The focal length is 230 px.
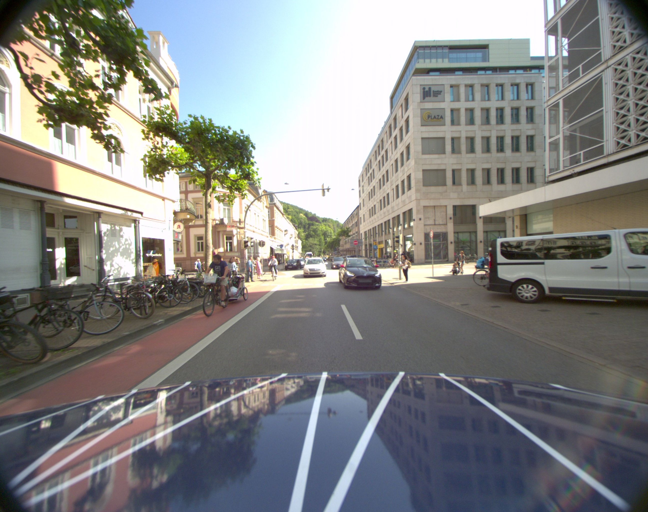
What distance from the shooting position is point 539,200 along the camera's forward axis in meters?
11.5

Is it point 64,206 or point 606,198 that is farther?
point 606,198

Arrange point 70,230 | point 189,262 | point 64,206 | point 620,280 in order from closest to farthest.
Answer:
point 620,280
point 64,206
point 70,230
point 189,262

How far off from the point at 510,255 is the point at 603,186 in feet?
21.6

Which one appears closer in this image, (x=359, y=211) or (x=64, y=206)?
(x=64, y=206)

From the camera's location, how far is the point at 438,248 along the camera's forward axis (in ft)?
102

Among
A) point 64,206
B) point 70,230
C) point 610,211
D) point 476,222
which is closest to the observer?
point 64,206

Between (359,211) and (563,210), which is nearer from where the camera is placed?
(563,210)

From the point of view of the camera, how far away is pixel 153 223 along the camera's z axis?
13846mm

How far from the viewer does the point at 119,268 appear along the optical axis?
38.5ft

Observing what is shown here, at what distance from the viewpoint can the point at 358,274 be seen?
11103 millimetres

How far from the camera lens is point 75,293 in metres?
9.85

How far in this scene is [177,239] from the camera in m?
16.5

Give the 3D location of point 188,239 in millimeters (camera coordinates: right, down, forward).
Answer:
(-17302, -2463, 28758)

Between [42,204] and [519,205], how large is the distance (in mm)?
21640

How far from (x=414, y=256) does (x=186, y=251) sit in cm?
3015

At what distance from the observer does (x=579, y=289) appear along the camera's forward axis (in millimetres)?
5750

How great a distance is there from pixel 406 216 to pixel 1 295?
3638 centimetres

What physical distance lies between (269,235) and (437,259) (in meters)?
31.7

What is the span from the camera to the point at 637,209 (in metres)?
9.91

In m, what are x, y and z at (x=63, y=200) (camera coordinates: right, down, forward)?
(-10.20, -2.27, 8.86)

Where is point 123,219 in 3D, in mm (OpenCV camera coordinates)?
(-10492, -2020, 11803)

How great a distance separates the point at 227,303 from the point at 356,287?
6619mm
